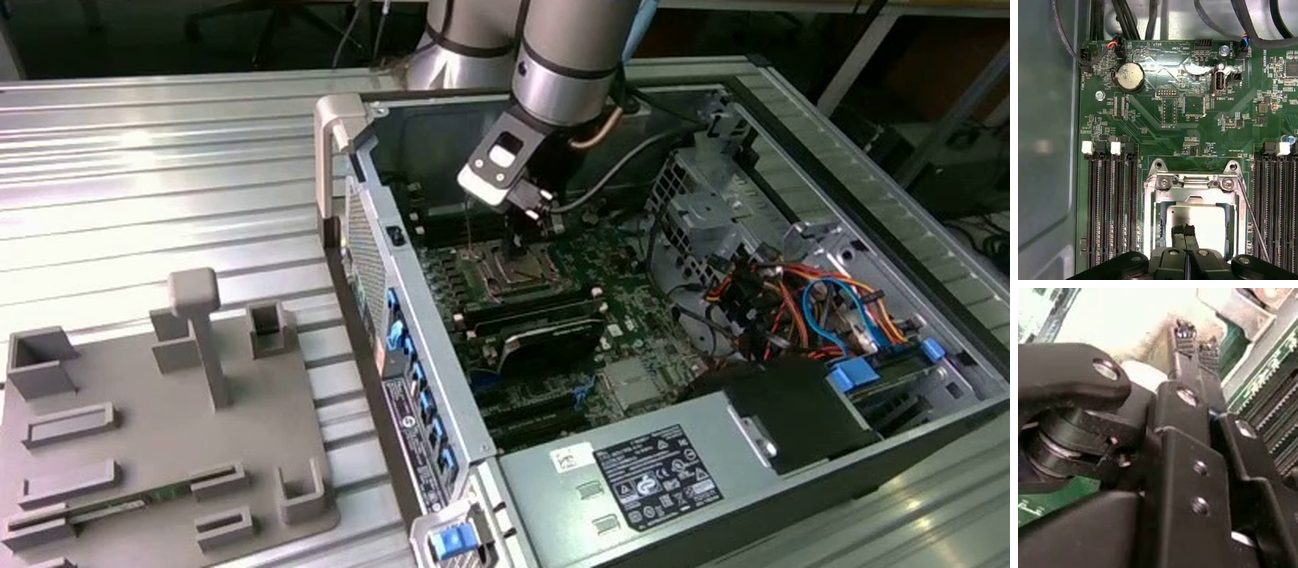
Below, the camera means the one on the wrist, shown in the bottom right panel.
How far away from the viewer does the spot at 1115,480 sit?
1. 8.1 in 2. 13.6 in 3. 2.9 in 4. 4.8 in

4.

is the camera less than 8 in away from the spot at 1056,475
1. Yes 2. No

1.

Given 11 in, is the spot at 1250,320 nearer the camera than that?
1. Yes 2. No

1.

